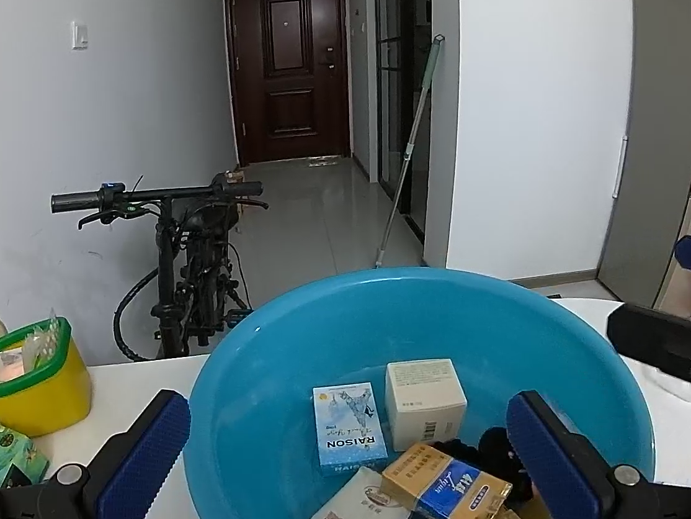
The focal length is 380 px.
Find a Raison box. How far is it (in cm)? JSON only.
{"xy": [350, 431], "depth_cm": 30.9}
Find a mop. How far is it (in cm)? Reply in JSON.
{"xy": [408, 149], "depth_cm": 157.7}
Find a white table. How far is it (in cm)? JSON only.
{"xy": [133, 378], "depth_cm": 39.5}
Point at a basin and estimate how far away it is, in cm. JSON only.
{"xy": [287, 334], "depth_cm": 34.6}
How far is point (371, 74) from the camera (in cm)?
280.9
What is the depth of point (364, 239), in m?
2.388
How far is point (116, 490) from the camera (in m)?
0.063
